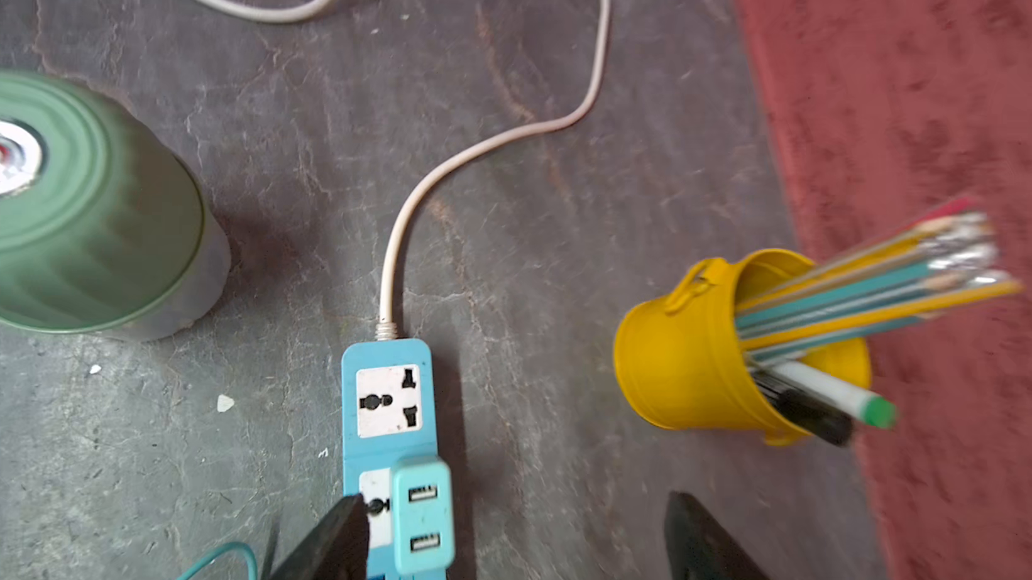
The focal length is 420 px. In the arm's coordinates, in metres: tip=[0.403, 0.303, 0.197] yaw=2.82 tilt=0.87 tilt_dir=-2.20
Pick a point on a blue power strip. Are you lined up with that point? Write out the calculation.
Blue power strip: at (383, 370)
Where the gripper would land if it went straight down: (441, 487)
Gap right in the picture ≈ -0.029 m
Gap up in the picture ≈ 0.053 m
Picture right, in the arm's axes = (cos(yaw), sin(yaw)) = (cos(2.82), sin(2.82)) = (-0.949, 0.316)
Picture up, in the arm's axes = (-sin(yaw), cos(yaw)) = (-0.316, -0.949)
Move = gap right * picture right + gap up * picture up = -0.029 * (-0.949, 0.316) + 0.053 * (-0.316, -0.949) = (0.011, -0.059) m
Target = tip + move = (0.403, 0.303) + (0.011, -0.059) = (0.414, 0.244) m
Distance to move = sqrt(0.011^2 + (-0.059)^2) = 0.060 m
Lined up (within 0.02 m)? 0.060 >= 0.02, so no
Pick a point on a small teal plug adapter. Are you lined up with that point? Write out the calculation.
Small teal plug adapter: at (421, 480)
Where the gripper would land if it went straight down: (441, 487)
Gap right in the picture ≈ -0.009 m
Gap up in the picture ≈ 0.003 m
Picture right, in the arm's axes = (cos(yaw), sin(yaw)) = (cos(2.82), sin(2.82)) = (-0.949, 0.316)
Picture up, in the arm's axes = (-sin(yaw), cos(yaw)) = (-0.316, -0.949)
Move = gap right * picture right + gap up * picture up = -0.009 * (-0.949, 0.316) + 0.003 * (-0.316, -0.949) = (0.008, -0.006) m
Target = tip + move = (0.403, 0.303) + (0.008, -0.006) = (0.411, 0.297) m
Distance to move = sqrt(0.008^2 + (-0.006)^2) = 0.010 m
Lined up (within 0.02 m)? 0.010 < 0.02, so yes
